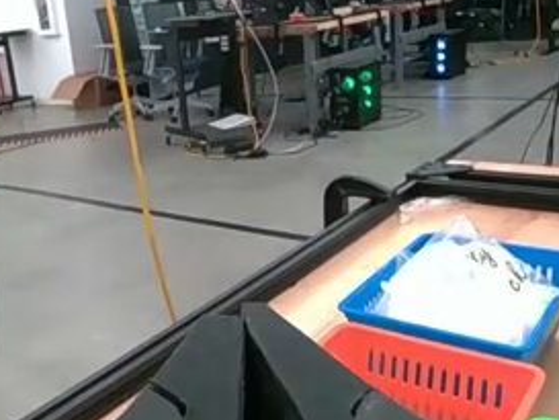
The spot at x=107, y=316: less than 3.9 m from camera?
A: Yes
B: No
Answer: A: Yes
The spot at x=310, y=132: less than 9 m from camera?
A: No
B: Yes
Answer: B: Yes
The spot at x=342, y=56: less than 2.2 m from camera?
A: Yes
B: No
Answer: B: No
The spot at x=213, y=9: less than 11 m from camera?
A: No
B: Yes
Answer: B: Yes
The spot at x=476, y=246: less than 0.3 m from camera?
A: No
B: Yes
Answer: A: No
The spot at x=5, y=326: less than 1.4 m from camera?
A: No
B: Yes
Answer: A: No
